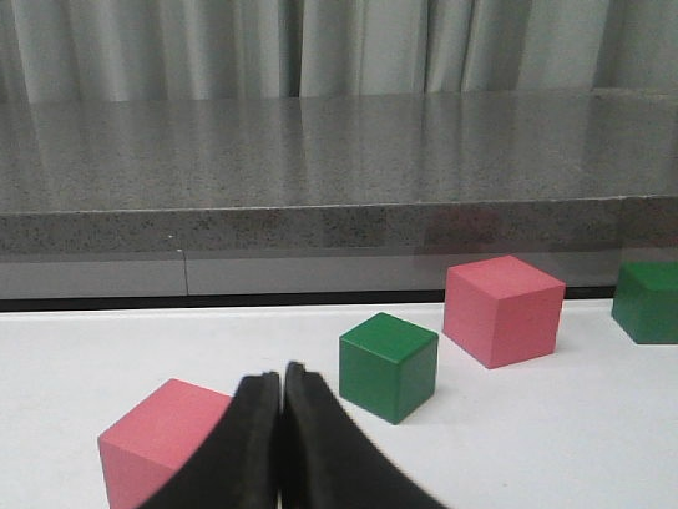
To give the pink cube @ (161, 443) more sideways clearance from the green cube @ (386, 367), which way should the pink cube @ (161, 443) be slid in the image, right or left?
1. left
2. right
1.
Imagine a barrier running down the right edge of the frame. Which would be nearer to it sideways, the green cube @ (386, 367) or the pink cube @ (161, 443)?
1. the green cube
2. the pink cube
1.
